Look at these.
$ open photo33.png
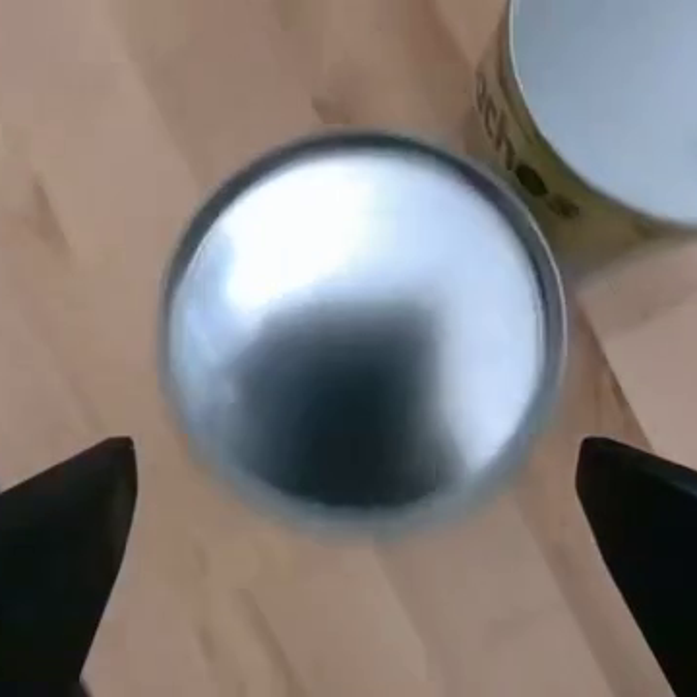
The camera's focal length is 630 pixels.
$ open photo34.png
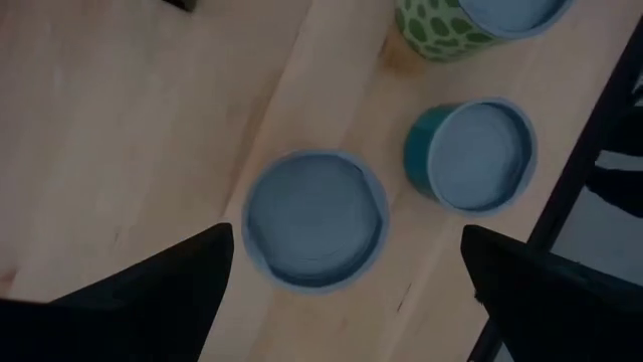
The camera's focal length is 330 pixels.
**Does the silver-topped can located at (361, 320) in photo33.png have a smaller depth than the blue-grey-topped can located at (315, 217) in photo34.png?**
yes

